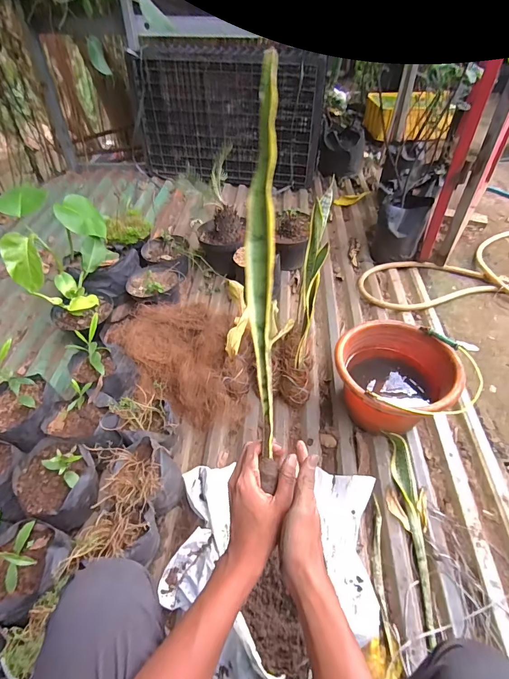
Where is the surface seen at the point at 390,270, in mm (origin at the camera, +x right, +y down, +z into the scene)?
(514, -262, 1361)

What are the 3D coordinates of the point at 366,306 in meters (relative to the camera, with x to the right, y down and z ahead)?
(0.386, -0.113, 1.245)

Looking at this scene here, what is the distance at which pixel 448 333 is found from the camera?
1146mm

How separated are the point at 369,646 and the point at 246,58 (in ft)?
6.55

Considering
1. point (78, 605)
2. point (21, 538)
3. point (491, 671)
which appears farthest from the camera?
point (21, 538)

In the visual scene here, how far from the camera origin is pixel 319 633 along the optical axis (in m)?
0.35

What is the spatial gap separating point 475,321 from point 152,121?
1.67 m

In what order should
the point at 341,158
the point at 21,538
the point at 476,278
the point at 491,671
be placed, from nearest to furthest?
the point at 491,671 < the point at 21,538 < the point at 476,278 < the point at 341,158

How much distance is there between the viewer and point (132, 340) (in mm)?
957

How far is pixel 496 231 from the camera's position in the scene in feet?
5.11

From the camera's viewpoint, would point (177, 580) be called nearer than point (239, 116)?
Yes

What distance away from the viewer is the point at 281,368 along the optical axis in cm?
95.2

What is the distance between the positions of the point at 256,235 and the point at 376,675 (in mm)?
740

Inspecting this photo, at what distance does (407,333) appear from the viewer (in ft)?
2.97

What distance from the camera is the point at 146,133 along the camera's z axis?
5.822ft

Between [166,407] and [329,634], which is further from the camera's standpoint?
[166,407]

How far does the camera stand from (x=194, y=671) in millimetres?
345

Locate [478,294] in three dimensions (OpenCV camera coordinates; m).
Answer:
(0.774, -0.154, 1.250)

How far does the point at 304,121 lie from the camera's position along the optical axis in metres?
1.62

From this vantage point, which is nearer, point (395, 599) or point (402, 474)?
point (395, 599)

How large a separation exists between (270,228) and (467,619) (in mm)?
772

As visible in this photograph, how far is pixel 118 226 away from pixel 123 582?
1.11m

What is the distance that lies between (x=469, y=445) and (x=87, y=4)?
1.74 m
